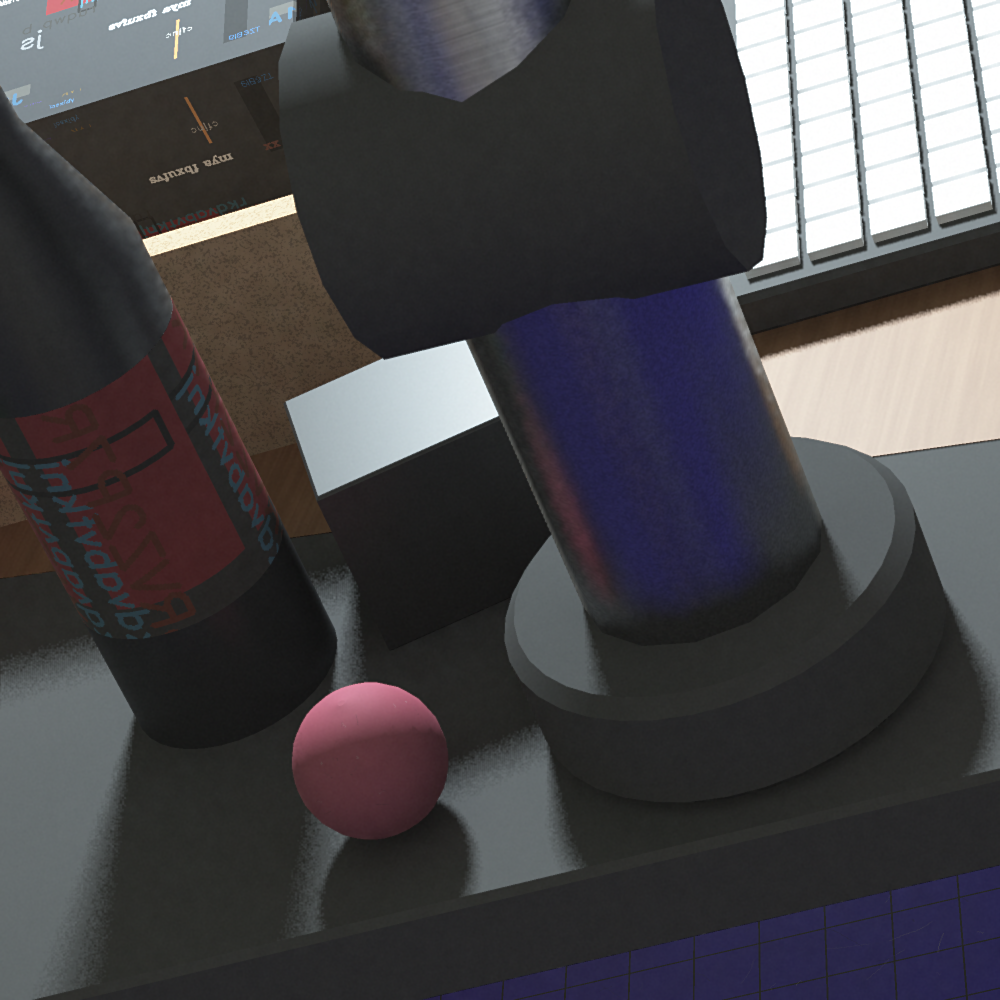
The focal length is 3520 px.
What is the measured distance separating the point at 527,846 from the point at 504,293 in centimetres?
15.5

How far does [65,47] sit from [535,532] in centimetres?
29.8

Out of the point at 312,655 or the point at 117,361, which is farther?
the point at 312,655

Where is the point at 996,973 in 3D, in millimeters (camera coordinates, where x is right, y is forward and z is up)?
(261, 1849, -249)

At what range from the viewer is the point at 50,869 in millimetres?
933

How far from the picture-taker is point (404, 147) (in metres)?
0.775

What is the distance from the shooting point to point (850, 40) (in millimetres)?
1105

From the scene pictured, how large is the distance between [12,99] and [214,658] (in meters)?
0.280

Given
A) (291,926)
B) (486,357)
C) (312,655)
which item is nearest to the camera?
(486,357)

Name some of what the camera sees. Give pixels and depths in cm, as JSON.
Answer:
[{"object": "cube", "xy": [419, 488], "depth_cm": 93.1}]

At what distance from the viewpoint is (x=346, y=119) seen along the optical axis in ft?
2.556

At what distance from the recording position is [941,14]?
1.091 meters

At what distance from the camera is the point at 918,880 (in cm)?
85.0

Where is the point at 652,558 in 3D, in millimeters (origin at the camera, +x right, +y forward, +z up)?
(36, 838, -14)

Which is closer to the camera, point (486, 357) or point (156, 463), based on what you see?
point (486, 357)

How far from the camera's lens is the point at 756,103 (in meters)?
1.089

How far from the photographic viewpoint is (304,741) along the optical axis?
0.877 meters

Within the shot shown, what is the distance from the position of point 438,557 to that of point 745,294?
132 millimetres
